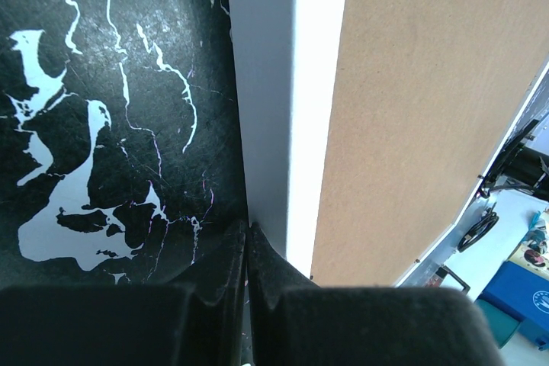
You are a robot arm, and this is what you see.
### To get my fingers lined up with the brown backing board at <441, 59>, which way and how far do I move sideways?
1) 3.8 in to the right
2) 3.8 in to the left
1

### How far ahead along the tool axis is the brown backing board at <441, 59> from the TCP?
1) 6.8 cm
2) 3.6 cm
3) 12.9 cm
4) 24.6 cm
1

